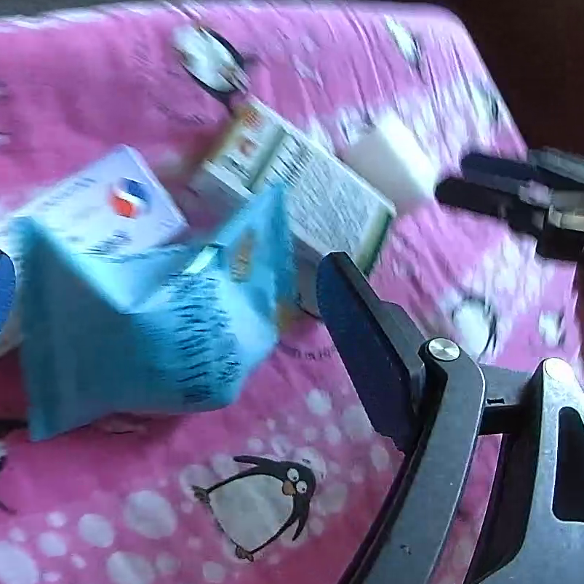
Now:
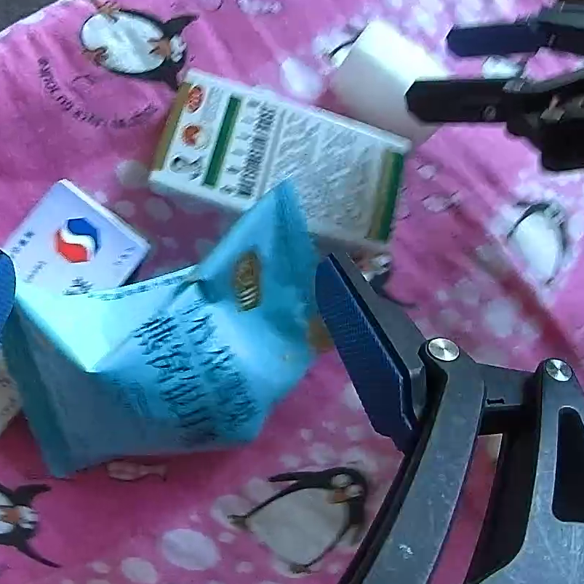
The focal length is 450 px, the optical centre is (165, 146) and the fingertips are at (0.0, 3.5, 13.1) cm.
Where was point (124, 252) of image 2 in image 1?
[164, 221]
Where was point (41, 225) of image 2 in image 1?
[99, 176]
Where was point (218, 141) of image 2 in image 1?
[264, 158]
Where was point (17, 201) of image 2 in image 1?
[76, 151]
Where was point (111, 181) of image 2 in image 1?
[158, 165]
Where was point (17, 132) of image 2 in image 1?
[99, 92]
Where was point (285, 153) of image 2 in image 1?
[312, 186]
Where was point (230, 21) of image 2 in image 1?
[283, 75]
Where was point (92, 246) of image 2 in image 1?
[141, 207]
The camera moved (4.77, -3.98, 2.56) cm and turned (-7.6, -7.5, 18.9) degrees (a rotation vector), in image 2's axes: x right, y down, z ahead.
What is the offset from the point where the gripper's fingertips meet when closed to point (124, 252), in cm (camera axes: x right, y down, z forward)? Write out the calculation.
Match in image 1: (164, 221)
Lens distortion: small
With the camera's turn undone = (164, 221) rotated by (7.6, 7.5, -18.9) degrees = (237, 149)
Parallax in x = 237 - 124 = 113 px
Pixels from centre = 237 - 165 = 72 px
Depth = (focal length * move right - pixels from centre * move ahead) / parallax = (450 * 4.77 - 72 * 2.56) / 113 = (2146.5 - 184.32) / 113 = 1962.18 / 113 = 17.4 cm
Right of the camera = (x - centre x) * depth / focal length = (124 - 165) * 17.4 / 450 = -1.6 cm
Down from the camera = (y - centre y) * depth / focal length = (252 - 146) * 17.4 / 450 = 4.1 cm
Offset = (right, down, depth) - fingertips = (-1.6, 4.1, 17.4) - (0.0, 3.5, 13.1) = (-1.6, 0.6, 4.3) cm
Between the fingers? no
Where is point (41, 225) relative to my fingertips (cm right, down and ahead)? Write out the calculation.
Match in image 1: (99, 176)
Lens distortion: small
With the camera's turn undone = (99, 176) rotated by (7.6, 7.5, -18.9) degrees = (161, 127)
Parallax in x = 161 - 41 = 120 px
Pixels from centre = 161 - 165 = -4 px
Depth = (focal length * move right - pixels from centre * move ahead) / parallax = (450 * 4.77 - (-4) * 2.56) / 120 = (2146.5 - (-10.24)) / 120 = 2156.74 / 120 = 18.0 cm
Right of the camera ≈ -5.1 cm
Down from the camera ≈ 3.3 cm
Offset = (right, down, depth) - fingertips = (-5.1, 3.3, 18.0) - (0.0, 3.5, 13.1) = (-5.1, -0.2, 4.9) cm
Between the fingers? no
